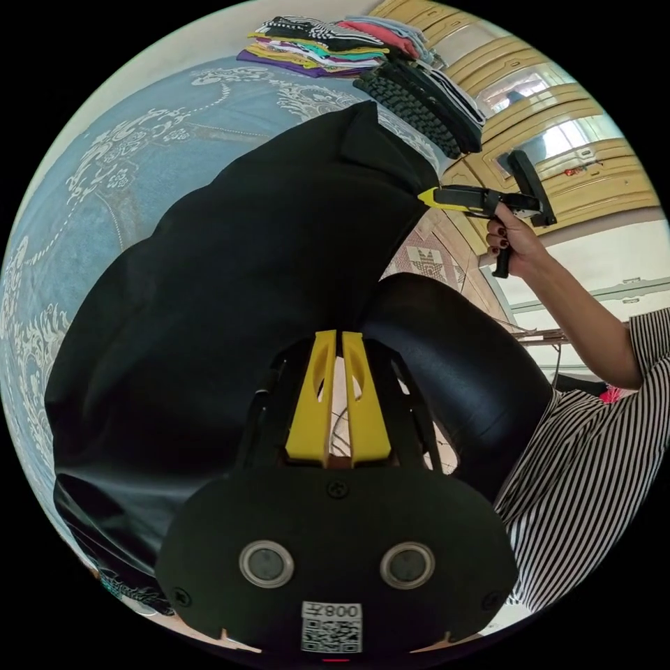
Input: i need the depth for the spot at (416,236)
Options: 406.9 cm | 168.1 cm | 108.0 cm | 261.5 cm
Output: 108.0 cm
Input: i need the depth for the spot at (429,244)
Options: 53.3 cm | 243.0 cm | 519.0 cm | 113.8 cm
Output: 113.8 cm
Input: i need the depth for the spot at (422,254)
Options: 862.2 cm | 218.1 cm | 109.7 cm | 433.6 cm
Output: 109.7 cm
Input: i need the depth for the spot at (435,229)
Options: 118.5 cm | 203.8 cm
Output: 118.5 cm
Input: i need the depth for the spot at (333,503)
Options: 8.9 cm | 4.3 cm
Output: 4.3 cm
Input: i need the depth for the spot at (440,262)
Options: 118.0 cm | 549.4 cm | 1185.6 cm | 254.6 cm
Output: 118.0 cm
